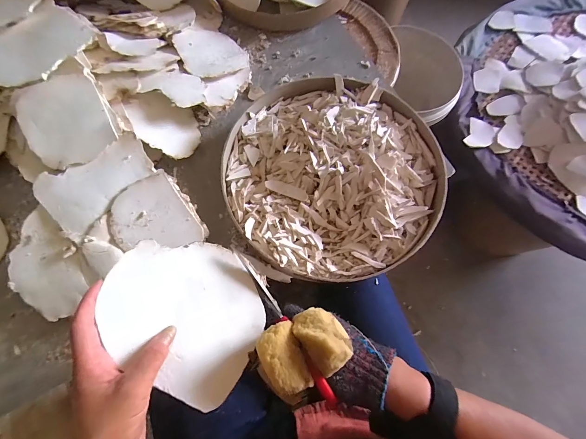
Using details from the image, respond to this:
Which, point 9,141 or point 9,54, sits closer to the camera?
point 9,54

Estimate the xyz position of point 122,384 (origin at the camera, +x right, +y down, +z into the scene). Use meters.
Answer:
(-0.134, 0.130, 0.229)

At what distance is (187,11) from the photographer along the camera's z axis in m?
0.492

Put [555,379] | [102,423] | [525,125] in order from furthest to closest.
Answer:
[555,379] → [525,125] → [102,423]

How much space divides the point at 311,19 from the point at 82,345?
1.878 feet

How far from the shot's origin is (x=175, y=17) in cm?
48.7

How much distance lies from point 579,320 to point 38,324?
4.273ft

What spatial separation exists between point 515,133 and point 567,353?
71.7 centimetres

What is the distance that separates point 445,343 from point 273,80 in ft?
2.766

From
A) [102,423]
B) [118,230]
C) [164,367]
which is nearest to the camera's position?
[102,423]

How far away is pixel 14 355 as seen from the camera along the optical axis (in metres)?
0.351

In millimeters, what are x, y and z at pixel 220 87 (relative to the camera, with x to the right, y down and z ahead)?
(-114, -208, 455)

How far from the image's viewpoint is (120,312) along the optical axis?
0.275 meters

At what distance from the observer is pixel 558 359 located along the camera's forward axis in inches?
35.77

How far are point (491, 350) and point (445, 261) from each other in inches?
11.32

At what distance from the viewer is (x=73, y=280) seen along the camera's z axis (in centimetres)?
34.8

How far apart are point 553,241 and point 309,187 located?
2.155ft

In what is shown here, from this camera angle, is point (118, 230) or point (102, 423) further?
point (118, 230)

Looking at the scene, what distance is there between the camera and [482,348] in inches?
33.59

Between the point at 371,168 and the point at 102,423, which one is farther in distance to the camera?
the point at 371,168

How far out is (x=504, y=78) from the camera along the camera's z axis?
0.813 meters

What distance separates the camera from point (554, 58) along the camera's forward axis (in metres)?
0.783

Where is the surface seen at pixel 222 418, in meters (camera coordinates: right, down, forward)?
(-0.097, 0.275, 0.400)
